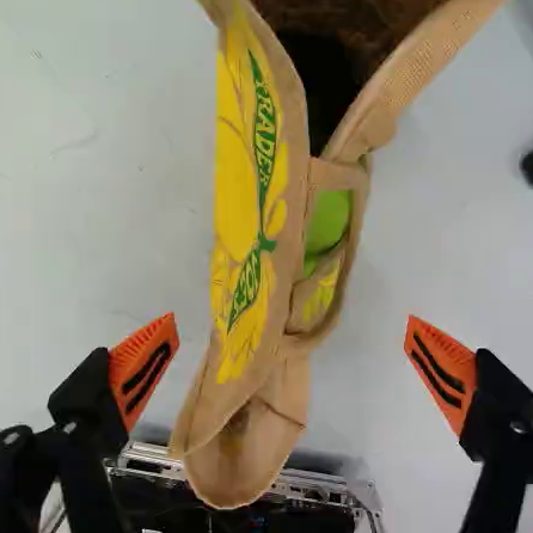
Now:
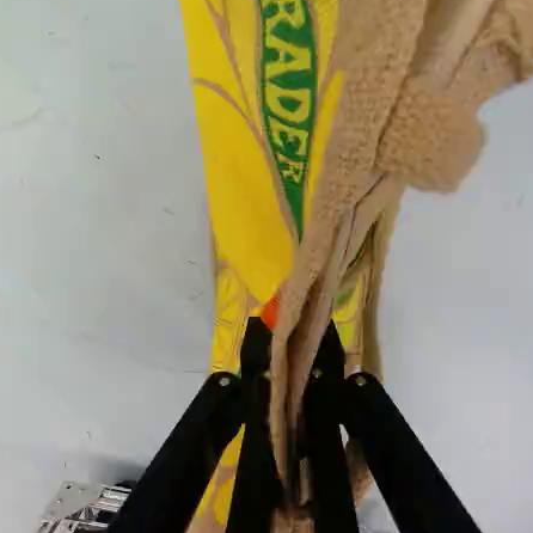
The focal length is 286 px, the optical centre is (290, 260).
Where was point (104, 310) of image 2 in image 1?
[137, 289]
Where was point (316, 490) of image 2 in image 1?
on the gripper
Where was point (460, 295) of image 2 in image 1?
[422, 277]
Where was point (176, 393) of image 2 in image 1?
[192, 360]
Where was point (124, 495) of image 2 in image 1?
[148, 447]
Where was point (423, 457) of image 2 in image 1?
on the gripper
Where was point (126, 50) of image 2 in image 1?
[163, 89]
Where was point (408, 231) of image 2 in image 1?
[378, 225]
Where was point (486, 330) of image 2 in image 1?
[444, 306]
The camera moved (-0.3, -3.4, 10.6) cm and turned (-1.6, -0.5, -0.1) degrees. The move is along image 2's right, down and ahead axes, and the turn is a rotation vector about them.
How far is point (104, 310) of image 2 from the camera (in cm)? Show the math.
Match in image 1: (137, 289)
Lens distortion: small
Corrected for the turn = (137, 289) rotated by (1.6, 0.5, 0.1) degrees = (141, 281)
Shift in x = 141 - 104 = 37 px
Pixels from centre = 141 - 290 = -149 px
Depth = (focal length * move right - pixels from centre * move ahead) / shift = (286 * (-0.3) - (-149) * 10.6) / 37 = (-85.8 - (-1579.4)) / 37 = 1493.6 / 37 = 40.4 cm
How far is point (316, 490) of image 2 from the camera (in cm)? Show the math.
Match in image 1: it moves with the camera, so can't triangulate
Depth by eye: about 8.6 cm
